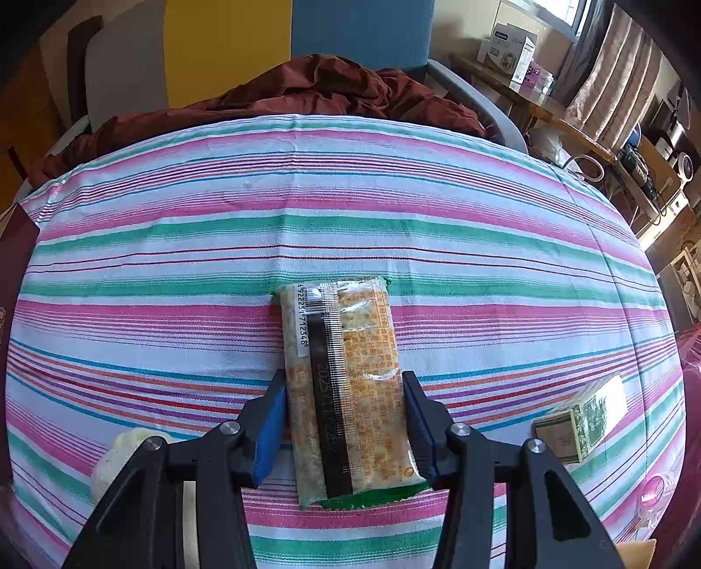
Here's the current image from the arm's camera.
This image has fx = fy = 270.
Width of the cracker packet at (354, 459) greater than 11 cm? (Y/N)
Answer:
N
Based on this photo, what's the distance between the green box at (561, 427) and the cracker packet at (354, 459)? Answer in cm. Leave out the unit.
Answer:
10.6
Report the depth value at the green box at (561, 427). Answer in cm. Leave out the unit.
Answer:
9.3
